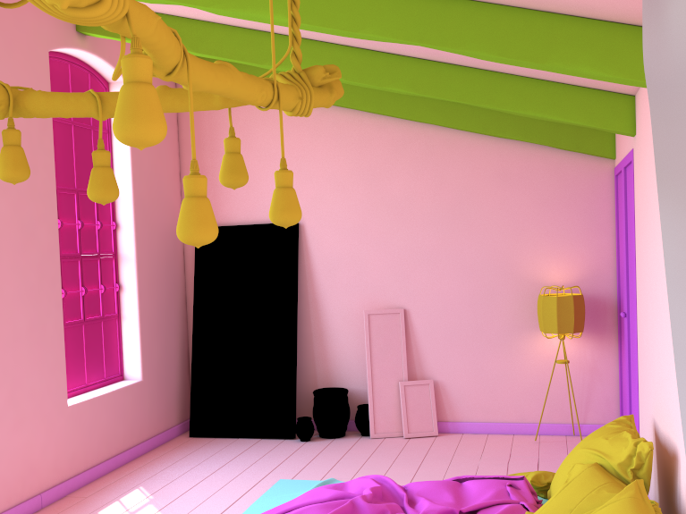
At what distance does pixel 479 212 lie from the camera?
7872mm

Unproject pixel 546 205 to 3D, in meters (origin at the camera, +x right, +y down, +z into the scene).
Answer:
(1.98, -0.50, 7.71)

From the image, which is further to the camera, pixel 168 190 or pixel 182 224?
pixel 168 190

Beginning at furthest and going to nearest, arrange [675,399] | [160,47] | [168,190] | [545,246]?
[168,190], [545,246], [675,399], [160,47]

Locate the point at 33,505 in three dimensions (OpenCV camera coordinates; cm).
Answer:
(-234, 188, 596)

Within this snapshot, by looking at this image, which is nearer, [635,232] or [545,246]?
[635,232]

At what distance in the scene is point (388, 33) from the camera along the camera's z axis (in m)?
4.32

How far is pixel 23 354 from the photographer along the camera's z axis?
597cm

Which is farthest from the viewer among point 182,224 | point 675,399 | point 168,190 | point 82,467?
point 168,190

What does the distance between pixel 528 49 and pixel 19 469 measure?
4620 millimetres

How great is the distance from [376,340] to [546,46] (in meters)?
4.38

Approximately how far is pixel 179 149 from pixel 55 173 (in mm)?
2325

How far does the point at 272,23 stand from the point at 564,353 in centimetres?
573

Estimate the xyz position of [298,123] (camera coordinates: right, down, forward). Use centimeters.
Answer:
(-47, -139, 832)

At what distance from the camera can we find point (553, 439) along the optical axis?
7563 mm

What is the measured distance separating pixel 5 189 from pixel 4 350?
1.19 m

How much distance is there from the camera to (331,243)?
27.1 feet

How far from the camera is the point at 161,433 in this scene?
800cm

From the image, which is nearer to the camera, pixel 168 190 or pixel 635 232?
pixel 635 232

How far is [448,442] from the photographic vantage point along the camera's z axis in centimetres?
762

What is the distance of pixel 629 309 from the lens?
21.9 feet

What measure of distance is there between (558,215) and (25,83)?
487cm

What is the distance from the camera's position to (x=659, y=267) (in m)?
4.67
